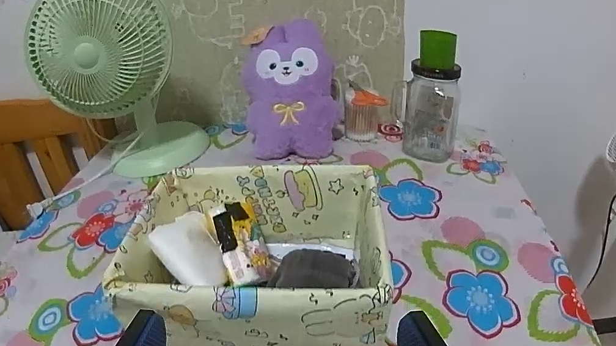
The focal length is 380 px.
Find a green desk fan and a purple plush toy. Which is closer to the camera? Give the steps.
Green desk fan: pixel (98, 32), depth: about 38.1 cm
Purple plush toy: pixel (291, 115), depth: about 51.7 cm
Compare the depths: 38.1 < 51.7
Answer: green desk fan
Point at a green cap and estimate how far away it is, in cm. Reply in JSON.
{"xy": [437, 46], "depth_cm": 42.8}
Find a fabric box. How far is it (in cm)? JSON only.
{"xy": [241, 327], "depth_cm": 23.7}
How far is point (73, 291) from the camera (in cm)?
36.4
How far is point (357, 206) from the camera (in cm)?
34.9
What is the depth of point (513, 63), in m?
0.526
